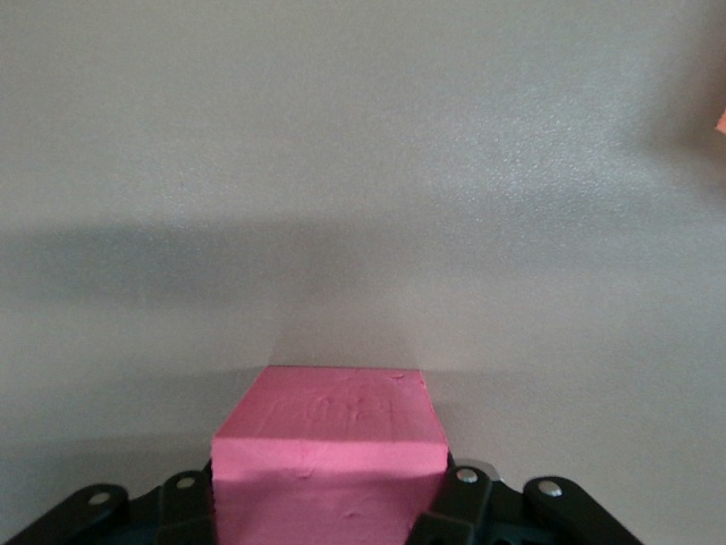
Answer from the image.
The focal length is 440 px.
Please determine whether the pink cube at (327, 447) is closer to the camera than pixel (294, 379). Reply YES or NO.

YES

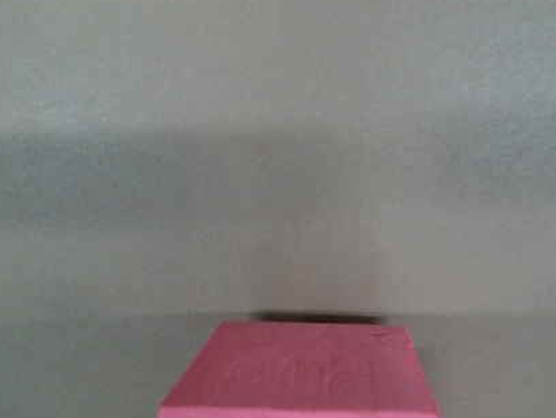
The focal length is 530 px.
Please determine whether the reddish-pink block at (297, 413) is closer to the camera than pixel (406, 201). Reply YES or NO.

YES

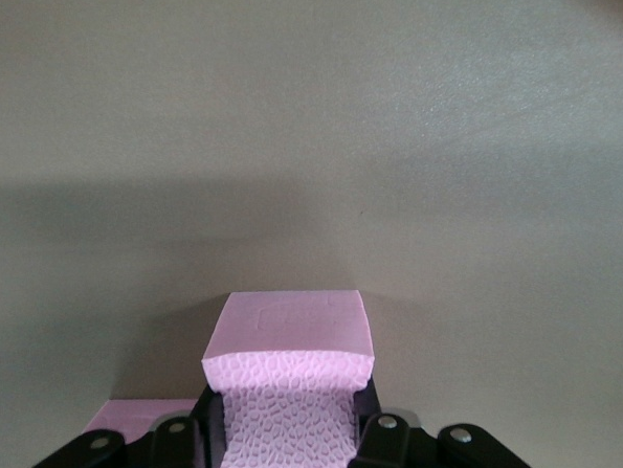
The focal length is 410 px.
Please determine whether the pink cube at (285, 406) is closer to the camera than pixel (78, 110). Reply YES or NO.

YES

